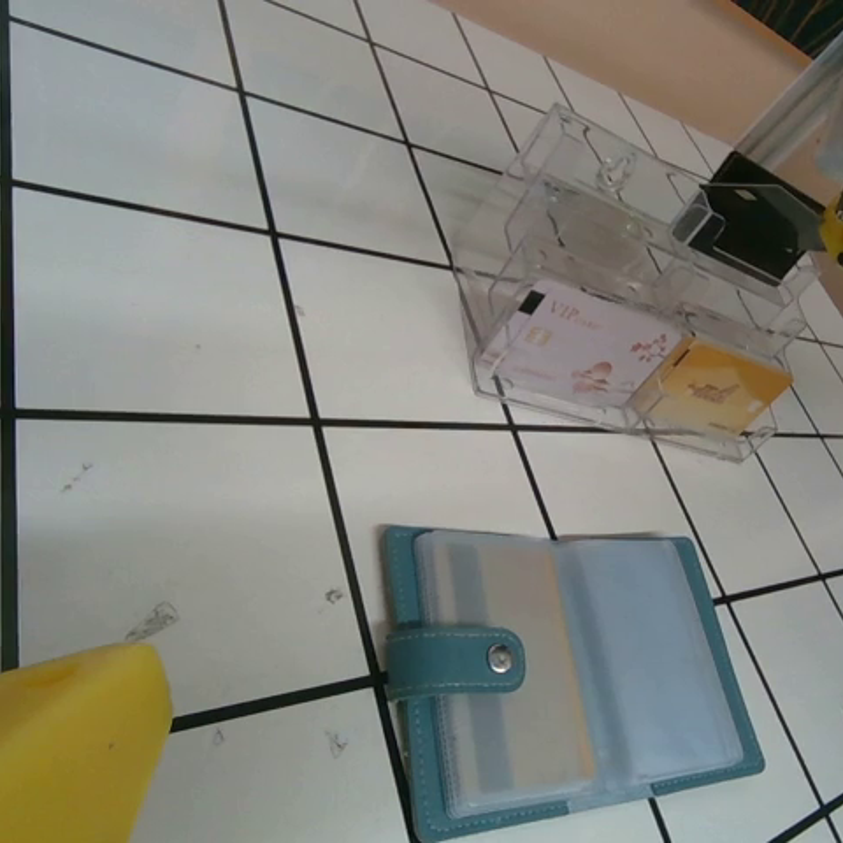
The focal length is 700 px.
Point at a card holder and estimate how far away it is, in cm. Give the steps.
Pixel: (562, 680)
Endpoints: (537, 540), (591, 807)
Apparent span = sqrt((591 - 537)**2 + (807 - 540)**2) = 272 px
Physical span ~ 9.8 cm
Distance from the camera = focal length * physical span / apparent span = 700 * 9.8 / 272 = 25.2 cm
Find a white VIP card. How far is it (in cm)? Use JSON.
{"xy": [585, 350], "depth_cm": 35.3}
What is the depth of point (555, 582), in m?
0.278
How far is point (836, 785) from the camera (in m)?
0.323
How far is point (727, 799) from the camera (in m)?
0.282
